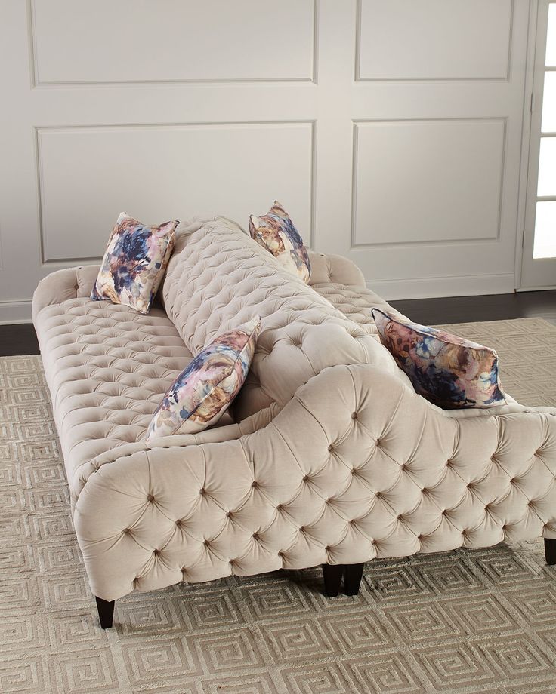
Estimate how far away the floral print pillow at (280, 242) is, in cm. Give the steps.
Edge pixels: (265, 213), (307, 283)
Actual size ≈ 36.7 cm
Size in the image = √((307 − 265)² + (283 − 213)²) = 82 px
Focal length ≈ 910 px
Depth = focal length × actual size / size in the image = 910 × 36.7 / 82 = 407.3 cm
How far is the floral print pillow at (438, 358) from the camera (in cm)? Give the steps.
Edge pixels: (372, 308), (504, 401)
Actual size ≈ 45.1 cm
Size in the image = √((504 − 372)² + (401 − 308)²) = 161 px
Depth = focal length × actual size / size in the image = 910 × 45.1 / 161 = 254.9 cm
